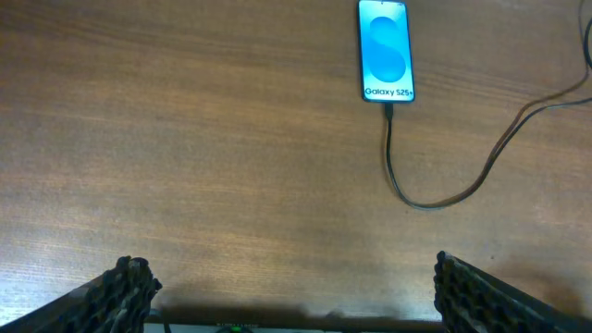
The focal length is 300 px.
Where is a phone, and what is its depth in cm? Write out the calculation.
Location: (383, 27)
Edge pixels: (359, 52), (410, 49)
Span in the image = √((410 - 359)² + (52 - 49)²) = 51 px
Real span ≈ 7.6 cm
Depth = focal length × real span / span in the image = 300 × 7.6 / 51 = 44.7 cm
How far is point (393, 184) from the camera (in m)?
0.402
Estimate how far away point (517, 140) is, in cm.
44.3
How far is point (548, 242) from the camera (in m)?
0.421
